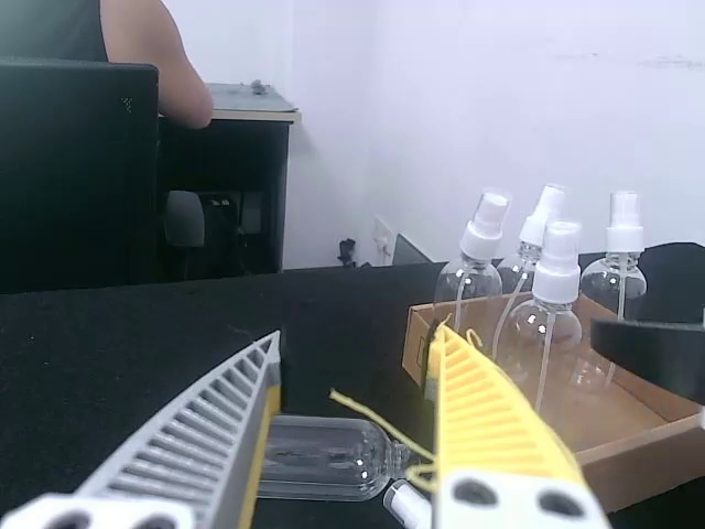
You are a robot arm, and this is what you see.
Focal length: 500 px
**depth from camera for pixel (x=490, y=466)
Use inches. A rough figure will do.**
About 3 inches.

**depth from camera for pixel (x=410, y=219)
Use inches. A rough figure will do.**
About 54 inches.

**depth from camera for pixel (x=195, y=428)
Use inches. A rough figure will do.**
About 4 inches.

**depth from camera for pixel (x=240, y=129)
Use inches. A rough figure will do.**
About 61 inches.

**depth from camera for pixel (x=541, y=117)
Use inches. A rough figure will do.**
About 35 inches.

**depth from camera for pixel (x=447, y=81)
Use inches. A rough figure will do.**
About 45 inches.

